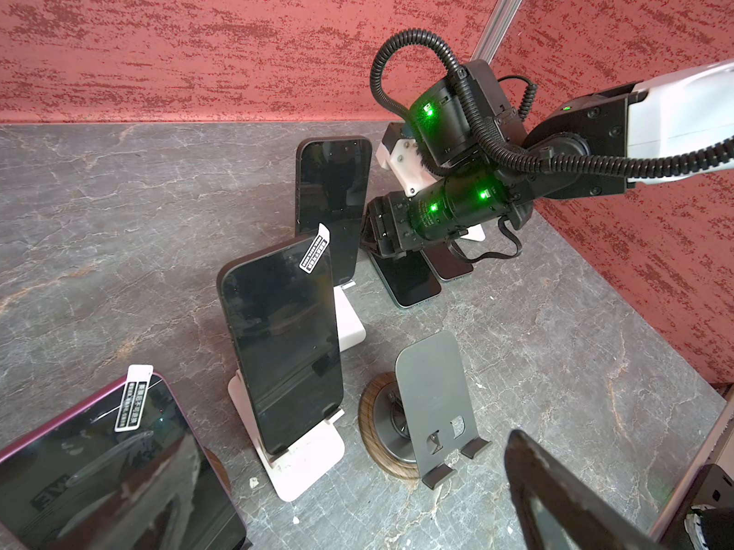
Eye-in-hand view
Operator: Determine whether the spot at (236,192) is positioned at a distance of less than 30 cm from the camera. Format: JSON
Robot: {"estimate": false}
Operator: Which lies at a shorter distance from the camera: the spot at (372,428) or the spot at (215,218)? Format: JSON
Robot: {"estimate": "spot at (372,428)"}
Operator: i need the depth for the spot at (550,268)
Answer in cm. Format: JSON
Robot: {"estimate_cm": 55.3}
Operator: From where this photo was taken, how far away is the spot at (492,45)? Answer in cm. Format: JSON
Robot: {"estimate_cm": 70.6}
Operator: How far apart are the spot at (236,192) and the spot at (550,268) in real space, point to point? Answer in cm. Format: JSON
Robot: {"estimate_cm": 52.5}
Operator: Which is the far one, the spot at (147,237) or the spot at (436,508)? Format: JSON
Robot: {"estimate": "spot at (147,237)"}
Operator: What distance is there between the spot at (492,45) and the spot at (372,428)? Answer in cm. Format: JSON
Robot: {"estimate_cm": 79.0}
